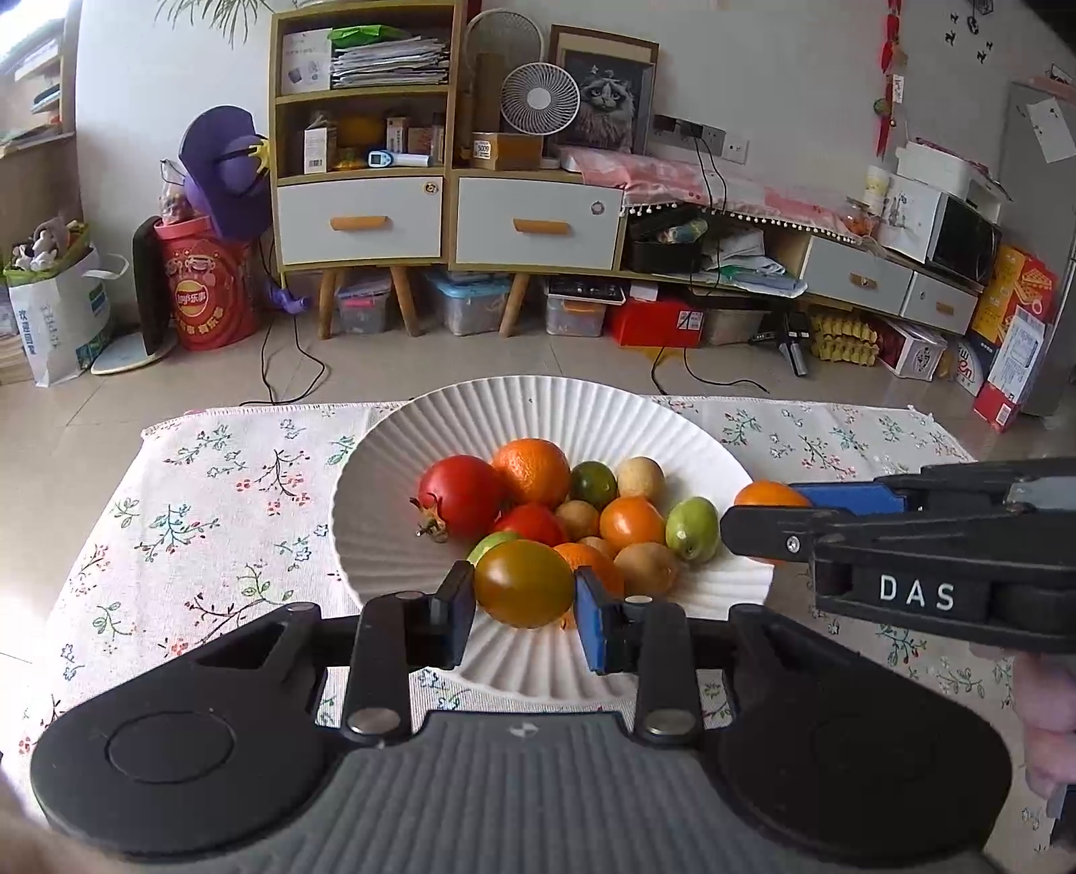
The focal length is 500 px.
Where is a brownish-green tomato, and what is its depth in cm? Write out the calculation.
Location: (524, 583)
Edges: (524, 540), (524, 627)
Apparent size = 627 - 540 = 87 px
Actual size ~ 2.5 cm
Depth = focal length * actual size / apparent size = 500 * 2.5 / 87 = 14.4 cm
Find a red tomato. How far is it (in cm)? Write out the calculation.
Location: (461, 493)
Edges: (439, 541), (476, 457)
Apparent size = sqrt((476 - 439)**2 + (541 - 457)**2) = 92 px
Actual size ~ 4.1 cm
Depth = focal length * actual size / apparent size = 500 * 4.1 / 92 = 22.3 cm
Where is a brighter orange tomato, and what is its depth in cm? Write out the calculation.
Location: (629, 520)
Edges: (599, 526), (663, 518)
Apparent size = sqrt((663 - 599)**2 + (526 - 518)**2) = 64 px
Actual size ~ 3.0 cm
Depth = focal length * actual size / apparent size = 500 * 3.0 / 64 = 23.4 cm
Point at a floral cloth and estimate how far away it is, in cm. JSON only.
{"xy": [210, 532], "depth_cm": 23.5}
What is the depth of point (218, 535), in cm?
23.4
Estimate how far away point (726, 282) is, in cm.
106.9
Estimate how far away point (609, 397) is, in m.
0.30
